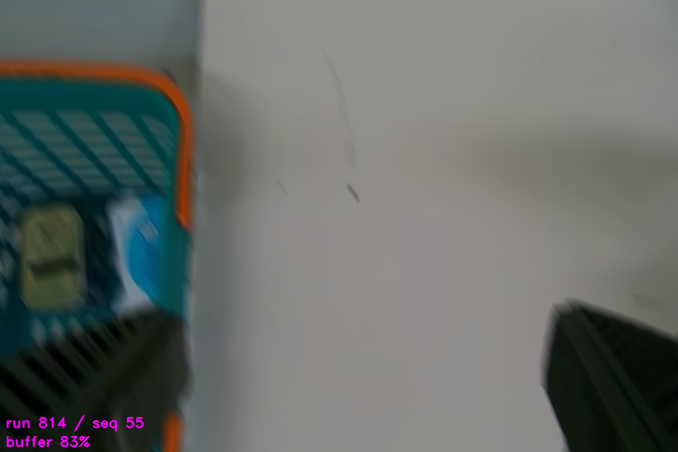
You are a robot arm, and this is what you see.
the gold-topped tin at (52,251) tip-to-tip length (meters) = 0.10
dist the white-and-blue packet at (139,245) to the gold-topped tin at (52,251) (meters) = 0.08
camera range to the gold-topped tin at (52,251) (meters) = 0.47
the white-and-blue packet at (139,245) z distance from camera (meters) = 0.47
